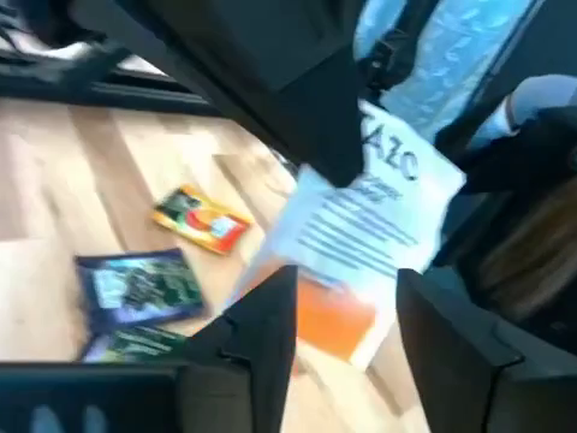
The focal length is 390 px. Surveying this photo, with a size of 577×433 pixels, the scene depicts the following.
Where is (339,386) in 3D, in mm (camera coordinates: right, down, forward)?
(37, 124, 279)

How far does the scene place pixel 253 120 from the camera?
10.4 centimetres

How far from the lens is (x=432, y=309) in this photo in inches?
3.14

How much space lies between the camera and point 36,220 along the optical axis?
302mm

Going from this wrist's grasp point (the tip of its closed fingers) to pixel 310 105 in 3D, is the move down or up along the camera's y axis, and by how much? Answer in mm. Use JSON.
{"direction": "up", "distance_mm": 47}

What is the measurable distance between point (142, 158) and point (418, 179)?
349 mm

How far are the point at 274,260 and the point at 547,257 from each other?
26.21 inches

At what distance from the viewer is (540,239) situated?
2.034ft

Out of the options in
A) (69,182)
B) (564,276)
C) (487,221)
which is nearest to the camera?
(69,182)

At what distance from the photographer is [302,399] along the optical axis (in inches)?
10.24

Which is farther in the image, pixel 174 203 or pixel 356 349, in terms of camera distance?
pixel 174 203

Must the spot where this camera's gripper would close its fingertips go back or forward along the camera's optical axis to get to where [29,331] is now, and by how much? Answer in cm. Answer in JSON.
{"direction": "forward", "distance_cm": 12.8}

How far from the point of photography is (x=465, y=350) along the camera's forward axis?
0.07 metres

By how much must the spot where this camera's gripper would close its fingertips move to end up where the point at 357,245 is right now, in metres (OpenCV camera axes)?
(0.002, -0.011, 0.011)

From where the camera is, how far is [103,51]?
1.392 ft

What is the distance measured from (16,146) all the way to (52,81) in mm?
98

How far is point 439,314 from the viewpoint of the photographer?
7.6 cm

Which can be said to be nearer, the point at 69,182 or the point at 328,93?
the point at 328,93

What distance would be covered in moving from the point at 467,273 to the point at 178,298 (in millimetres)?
618

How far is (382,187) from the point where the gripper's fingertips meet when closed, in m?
0.03

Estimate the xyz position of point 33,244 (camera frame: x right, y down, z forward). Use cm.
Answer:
(-17.7, 2.0, 28.4)

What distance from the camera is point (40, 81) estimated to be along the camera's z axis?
41.2 cm

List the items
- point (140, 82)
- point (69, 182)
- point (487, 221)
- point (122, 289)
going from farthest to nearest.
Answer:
point (487, 221)
point (140, 82)
point (69, 182)
point (122, 289)

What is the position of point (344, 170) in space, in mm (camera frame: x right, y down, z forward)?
(16, -13, 107)

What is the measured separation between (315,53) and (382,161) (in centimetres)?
4.2

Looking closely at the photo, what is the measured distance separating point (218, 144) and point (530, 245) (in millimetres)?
540

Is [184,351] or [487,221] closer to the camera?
[184,351]
